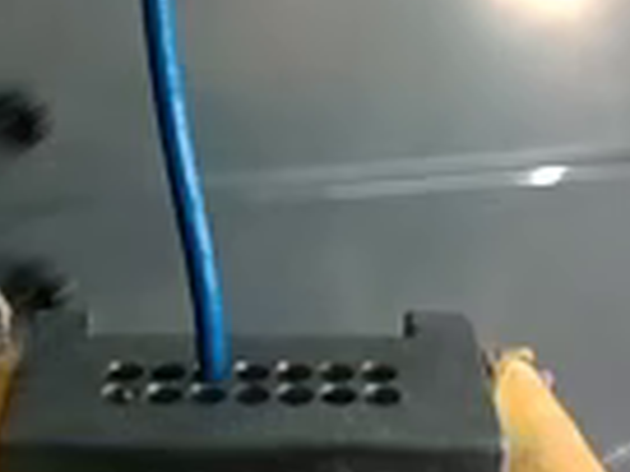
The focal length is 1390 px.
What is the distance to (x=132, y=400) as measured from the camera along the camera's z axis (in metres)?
0.116

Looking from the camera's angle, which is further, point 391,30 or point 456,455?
point 391,30

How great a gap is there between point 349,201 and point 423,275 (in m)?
0.019

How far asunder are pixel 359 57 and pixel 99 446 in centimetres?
13.4

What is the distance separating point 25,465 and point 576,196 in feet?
0.505

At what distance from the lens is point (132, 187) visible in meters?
0.231

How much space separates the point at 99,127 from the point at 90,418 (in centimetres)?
12.1

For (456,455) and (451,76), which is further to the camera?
(451,76)

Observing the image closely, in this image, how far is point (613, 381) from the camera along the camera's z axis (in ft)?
0.839

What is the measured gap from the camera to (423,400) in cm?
11.7

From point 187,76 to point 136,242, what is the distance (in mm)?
29

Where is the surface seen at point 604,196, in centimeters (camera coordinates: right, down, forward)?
(5.0, -0.7, 24.7)

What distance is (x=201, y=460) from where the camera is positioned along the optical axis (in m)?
0.110

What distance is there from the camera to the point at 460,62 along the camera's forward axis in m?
0.237

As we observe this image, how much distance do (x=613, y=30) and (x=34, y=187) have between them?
101 mm

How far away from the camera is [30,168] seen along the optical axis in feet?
0.745

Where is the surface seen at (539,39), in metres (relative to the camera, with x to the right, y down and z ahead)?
(0.038, -0.033, 0.238)

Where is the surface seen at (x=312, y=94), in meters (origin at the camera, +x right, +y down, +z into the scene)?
(0.000, -0.024, 0.233)

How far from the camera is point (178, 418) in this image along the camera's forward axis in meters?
0.113

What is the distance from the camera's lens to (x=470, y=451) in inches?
4.40
